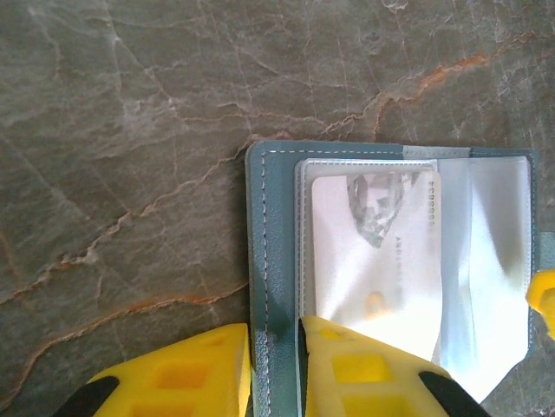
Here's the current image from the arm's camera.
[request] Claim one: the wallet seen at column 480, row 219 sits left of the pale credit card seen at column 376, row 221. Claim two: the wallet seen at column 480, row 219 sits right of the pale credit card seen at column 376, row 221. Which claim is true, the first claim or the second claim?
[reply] The second claim.
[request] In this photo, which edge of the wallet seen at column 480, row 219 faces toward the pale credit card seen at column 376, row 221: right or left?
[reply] Left.
